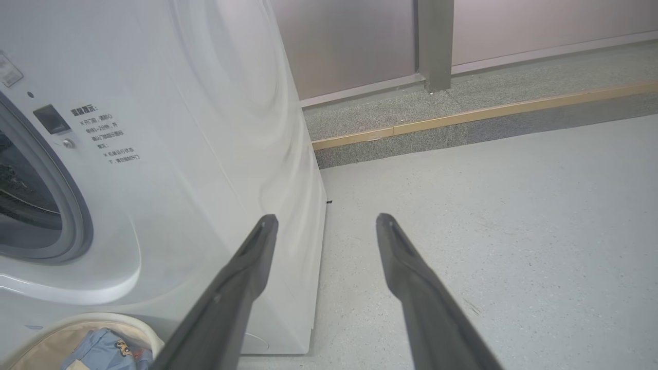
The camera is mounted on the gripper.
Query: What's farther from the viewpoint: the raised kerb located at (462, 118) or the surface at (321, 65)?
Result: surface at (321, 65)
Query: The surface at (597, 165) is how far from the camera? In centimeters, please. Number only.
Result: 64.4
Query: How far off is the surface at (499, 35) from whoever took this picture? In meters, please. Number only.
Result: 0.963
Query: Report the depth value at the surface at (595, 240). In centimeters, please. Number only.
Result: 49.0
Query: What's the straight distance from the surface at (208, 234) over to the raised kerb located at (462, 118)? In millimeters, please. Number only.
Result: 837
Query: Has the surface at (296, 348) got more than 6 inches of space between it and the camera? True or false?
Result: True
